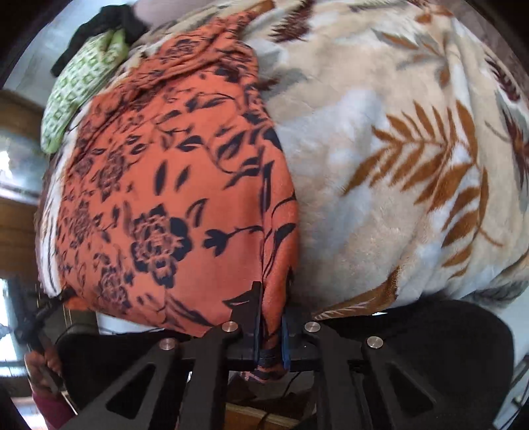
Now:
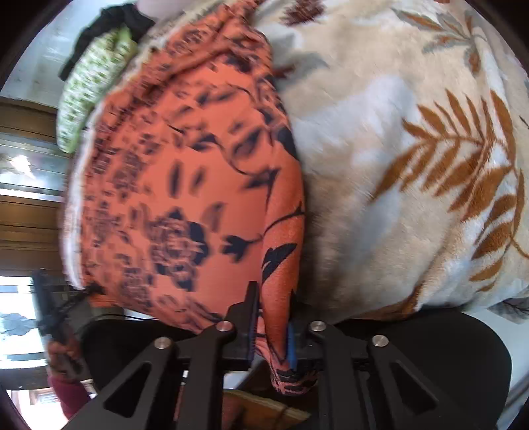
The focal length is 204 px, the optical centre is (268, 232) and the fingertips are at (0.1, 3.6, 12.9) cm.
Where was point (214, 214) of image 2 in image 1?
[196, 209]
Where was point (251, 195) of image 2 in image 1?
[233, 191]
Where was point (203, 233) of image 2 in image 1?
[186, 228]
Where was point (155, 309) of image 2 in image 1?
[134, 311]
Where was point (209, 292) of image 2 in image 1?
[189, 288]
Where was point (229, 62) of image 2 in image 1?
[219, 72]
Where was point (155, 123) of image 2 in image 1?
[143, 125]
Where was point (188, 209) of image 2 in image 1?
[172, 206]
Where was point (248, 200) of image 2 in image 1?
[230, 196]
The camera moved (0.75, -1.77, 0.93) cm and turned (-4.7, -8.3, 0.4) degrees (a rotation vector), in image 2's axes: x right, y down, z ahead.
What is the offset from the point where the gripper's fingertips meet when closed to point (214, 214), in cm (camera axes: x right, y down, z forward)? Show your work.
In image 1: (196, 209)
Lens distortion: small
Corrected for the turn = (196, 209) rotated by (4.7, 8.3, -0.4) degrees = (227, 193)
Shift in y = 193 - 214 = -21 px
Pixels from centre = 193 - 232 = -39 px
Depth = (focal length · move down - pixels from centre · move ahead) / shift = (204 · (-1.77) - (-39) · 0.93) / (-21) = (-361.08 - (-36.27)) / (-21) = -324.81 / (-21) = 15.5 cm
Right of the camera = (x - centre x) · depth / focal length = (214 - 268) · 15.5 / 204 = -4.1 cm
Down from the camera = (y - centre y) · depth / focal length = (214 - 232) · 15.5 / 204 = -1.4 cm
Offset = (right, down, depth) - fingertips = (-4.1, -1.4, 15.5) - (0.1, 3.6, 12.9) = (-4.2, -5.0, 2.6) cm
Would closing now pinch that exact spot? no
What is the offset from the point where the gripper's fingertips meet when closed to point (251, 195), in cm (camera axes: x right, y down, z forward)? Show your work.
In image 1: (233, 191)
Lens distortion: small
Corrected for the turn = (233, 191) rotated by (4.7, 8.3, -0.4) degrees = (262, 174)
Shift in y = 174 - 195 = -21 px
Pixels from centre = 174 - 232 = -58 px
Depth = (focal length · move down - pixels from centre · move ahead) / shift = (204 · (-1.77) - (-58) · 0.93) / (-21) = (-361.08 - (-53.94)) / (-21) = -307.14 / (-21) = 14.6 cm
Right of the camera = (x - centre x) · depth / focal length = (251 - 268) · 14.6 / 204 = -1.2 cm
Down from the camera = (y - centre y) · depth / focal length = (195 - 232) · 14.6 / 204 = -2.6 cm
Offset = (right, down, depth) - fingertips = (-1.2, -2.6, 14.6) - (0.1, 3.6, 12.9) = (-1.3, -6.2, 1.7) cm
Would closing now pinch that exact spot? no
